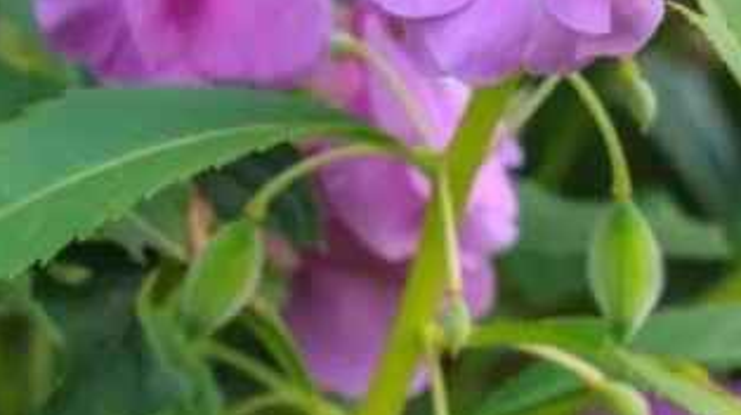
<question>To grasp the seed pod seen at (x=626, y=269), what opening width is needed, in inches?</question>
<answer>0.4</answer>
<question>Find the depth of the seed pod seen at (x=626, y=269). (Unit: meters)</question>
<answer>0.530</answer>
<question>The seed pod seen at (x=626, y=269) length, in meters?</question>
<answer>0.016</answer>
